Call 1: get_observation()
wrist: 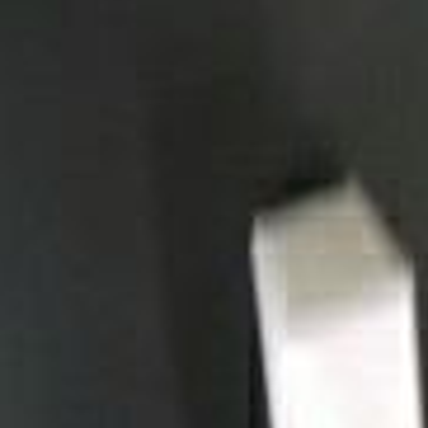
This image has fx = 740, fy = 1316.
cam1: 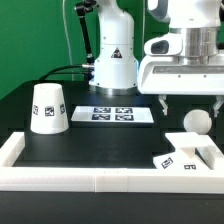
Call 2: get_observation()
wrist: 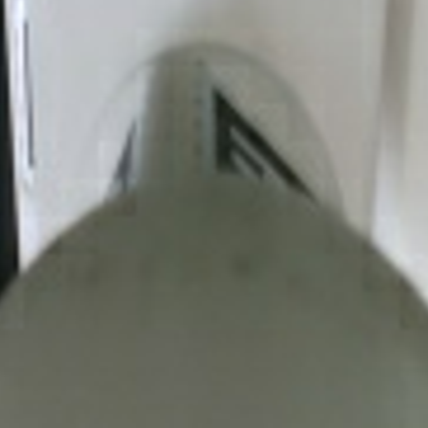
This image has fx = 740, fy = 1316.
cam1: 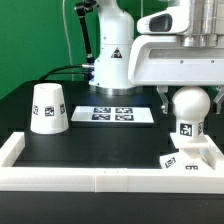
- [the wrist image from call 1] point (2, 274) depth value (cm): 14.7
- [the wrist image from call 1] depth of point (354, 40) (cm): 15.0
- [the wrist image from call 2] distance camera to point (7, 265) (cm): 18.8
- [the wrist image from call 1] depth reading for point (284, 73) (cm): 14.9
